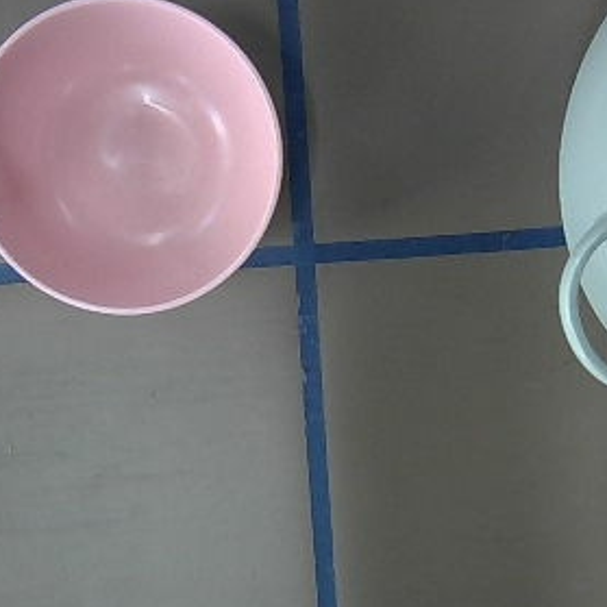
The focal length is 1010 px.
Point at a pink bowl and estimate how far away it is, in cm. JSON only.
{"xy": [122, 129], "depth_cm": 46.8}
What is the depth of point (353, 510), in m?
0.508
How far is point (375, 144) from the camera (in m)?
0.483
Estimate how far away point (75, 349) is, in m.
0.492
